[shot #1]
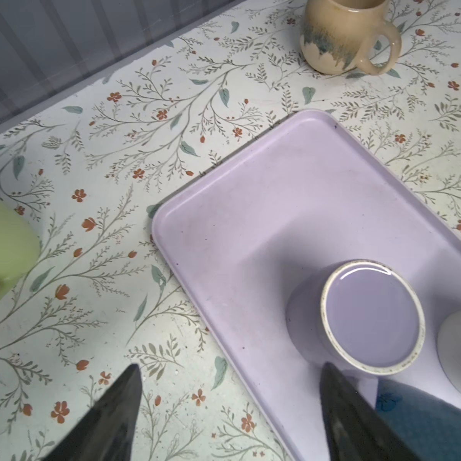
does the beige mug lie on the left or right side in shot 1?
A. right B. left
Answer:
A. right
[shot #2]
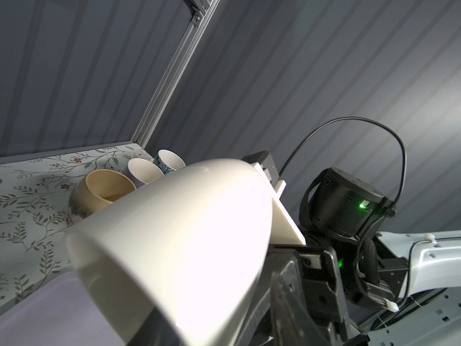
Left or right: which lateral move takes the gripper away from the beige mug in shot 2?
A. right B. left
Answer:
A. right
